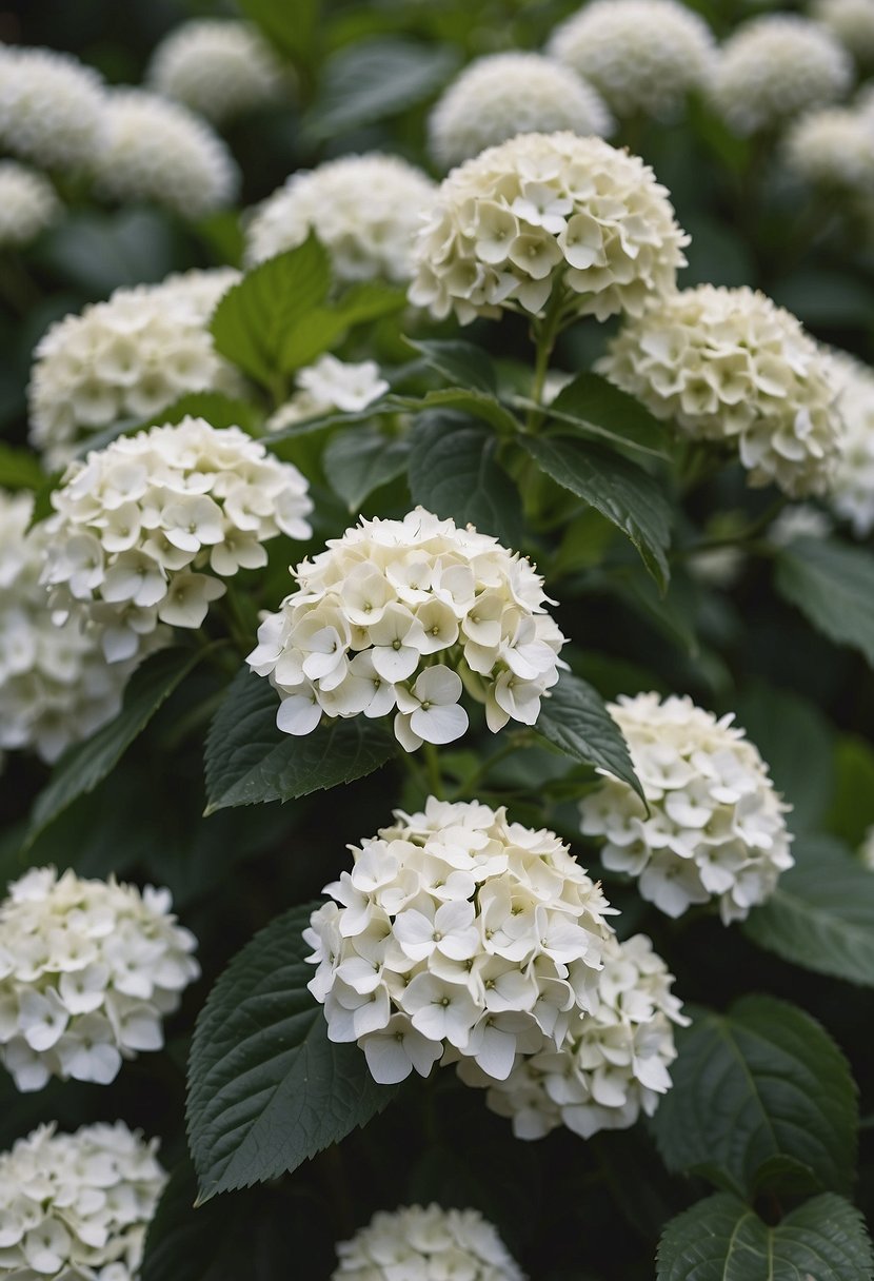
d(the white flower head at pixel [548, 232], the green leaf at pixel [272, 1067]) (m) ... 0.46
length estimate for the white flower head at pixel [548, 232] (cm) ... 14
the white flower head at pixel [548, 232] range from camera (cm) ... 107
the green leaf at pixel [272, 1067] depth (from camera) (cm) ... 97
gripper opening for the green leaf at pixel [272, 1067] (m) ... 0.10
